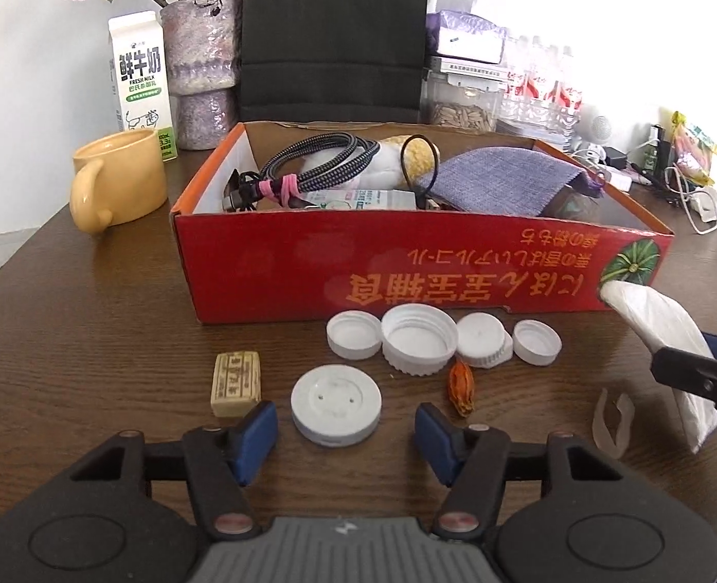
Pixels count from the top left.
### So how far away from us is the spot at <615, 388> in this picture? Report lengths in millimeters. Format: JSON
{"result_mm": 186}

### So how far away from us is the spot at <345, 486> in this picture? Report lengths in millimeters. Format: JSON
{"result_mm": 141}

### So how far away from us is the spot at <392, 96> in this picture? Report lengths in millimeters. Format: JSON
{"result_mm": 498}

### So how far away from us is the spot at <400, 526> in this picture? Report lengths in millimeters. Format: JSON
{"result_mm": 57}

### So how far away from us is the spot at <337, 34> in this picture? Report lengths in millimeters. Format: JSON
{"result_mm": 445}

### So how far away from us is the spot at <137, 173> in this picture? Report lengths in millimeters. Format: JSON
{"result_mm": 310}

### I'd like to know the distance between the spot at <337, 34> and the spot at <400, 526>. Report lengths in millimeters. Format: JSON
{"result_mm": 556}

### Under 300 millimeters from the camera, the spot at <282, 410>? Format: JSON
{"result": true}

